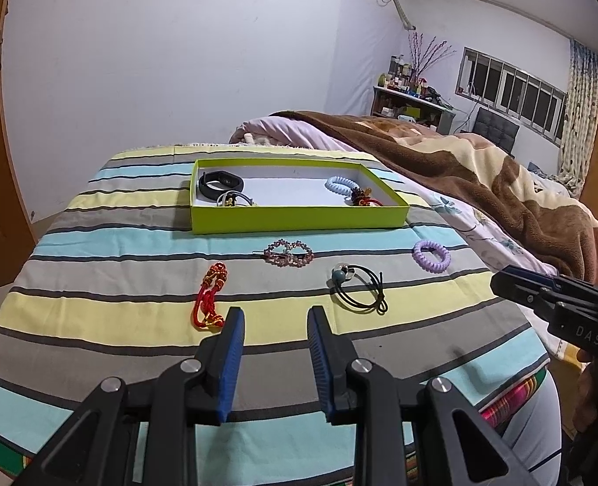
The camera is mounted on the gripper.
Input: what depth is the table located at (138, 325) at
In mm, please. Roughly is fine.
Output: 173 mm.
Input: Give me the range from the camera to the tray located at (300, 219). In mm, please. Roughly is fine.
Output: 300 mm.
Input: Guess how far the spot at pixel (222, 16) is from the lens. In mm, please. Roughly is fine.
Output: 981 mm.
